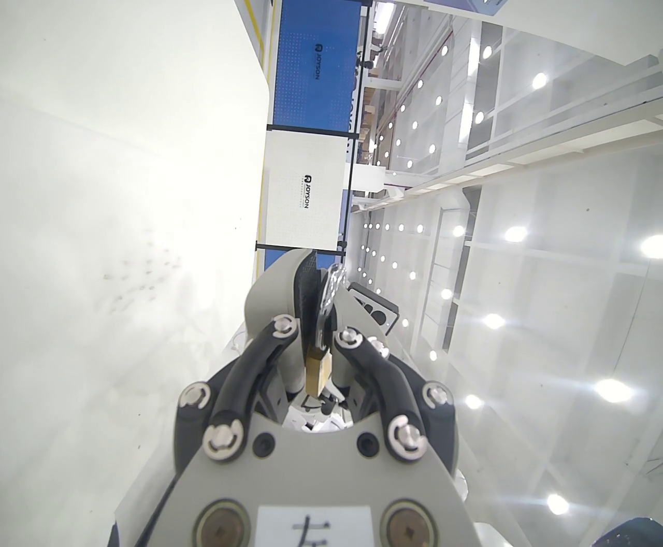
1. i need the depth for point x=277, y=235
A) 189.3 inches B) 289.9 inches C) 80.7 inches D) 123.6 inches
D) 123.6 inches
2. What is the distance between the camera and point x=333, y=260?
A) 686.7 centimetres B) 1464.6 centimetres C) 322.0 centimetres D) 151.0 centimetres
C) 322.0 centimetres
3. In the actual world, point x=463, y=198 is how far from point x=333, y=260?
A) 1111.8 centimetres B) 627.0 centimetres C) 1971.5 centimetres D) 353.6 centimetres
D) 353.6 centimetres
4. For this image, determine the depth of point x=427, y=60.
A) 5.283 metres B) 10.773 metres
A) 5.283 metres
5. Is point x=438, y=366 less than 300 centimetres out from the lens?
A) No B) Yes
A) No
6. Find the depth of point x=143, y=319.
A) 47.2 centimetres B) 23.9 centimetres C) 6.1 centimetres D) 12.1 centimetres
B) 23.9 centimetres
